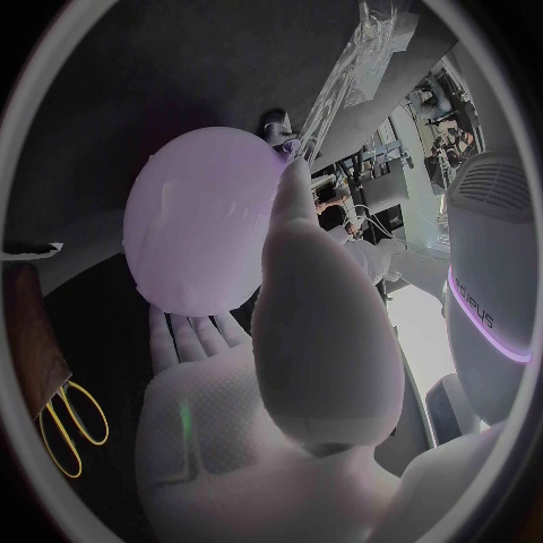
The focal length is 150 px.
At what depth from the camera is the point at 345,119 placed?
0.219m

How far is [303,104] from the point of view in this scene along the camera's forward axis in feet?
0.480

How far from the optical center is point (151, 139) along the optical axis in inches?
3.54

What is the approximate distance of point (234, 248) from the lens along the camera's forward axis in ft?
0.385

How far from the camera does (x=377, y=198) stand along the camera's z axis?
1131mm

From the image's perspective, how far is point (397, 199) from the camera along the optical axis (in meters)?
1.041

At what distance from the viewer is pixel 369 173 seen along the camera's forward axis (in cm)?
110.9

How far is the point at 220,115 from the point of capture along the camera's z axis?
0.376 ft
